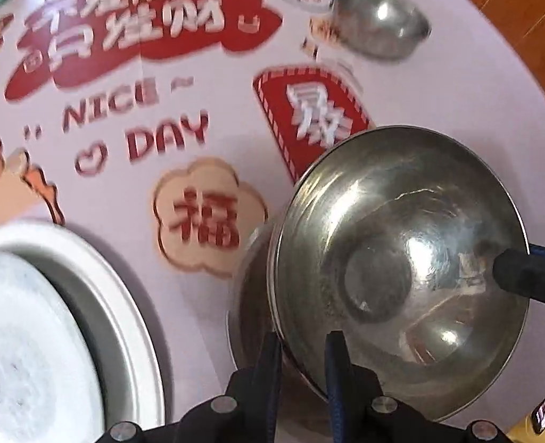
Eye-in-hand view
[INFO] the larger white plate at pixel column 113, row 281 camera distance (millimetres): 187
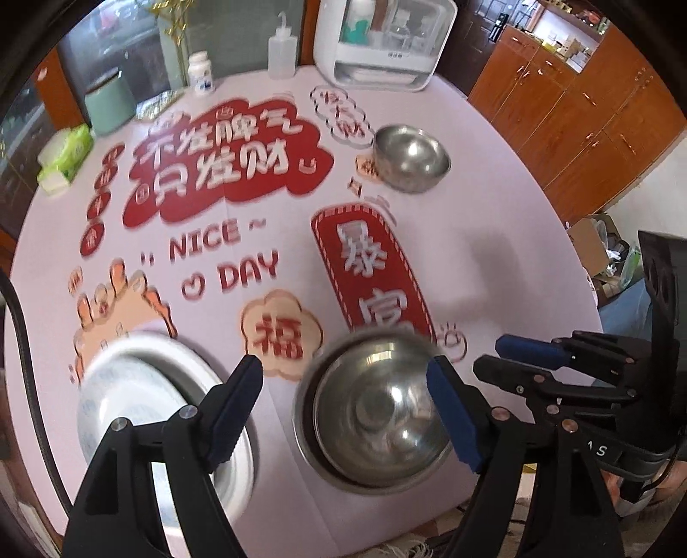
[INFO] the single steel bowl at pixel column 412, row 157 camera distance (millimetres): 333
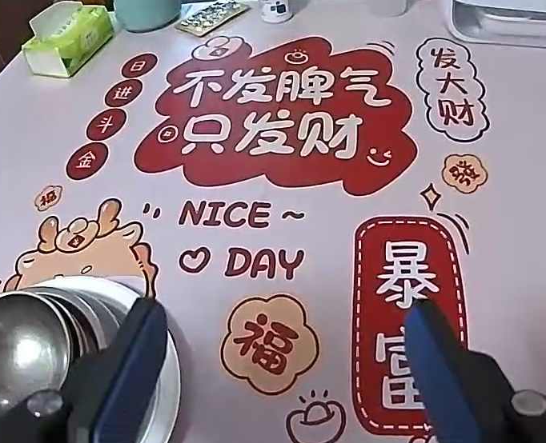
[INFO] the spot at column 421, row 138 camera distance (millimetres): 525
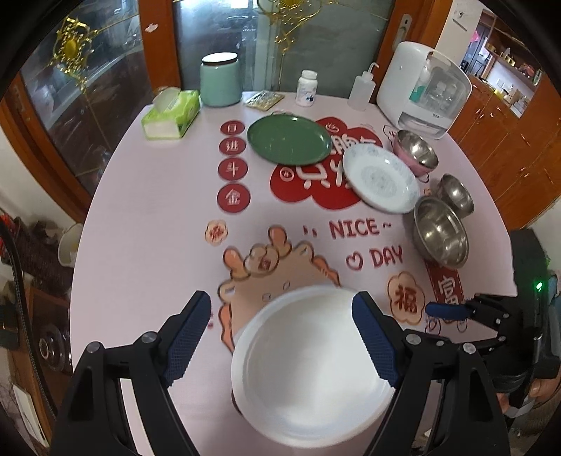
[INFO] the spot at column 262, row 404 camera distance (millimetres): 201
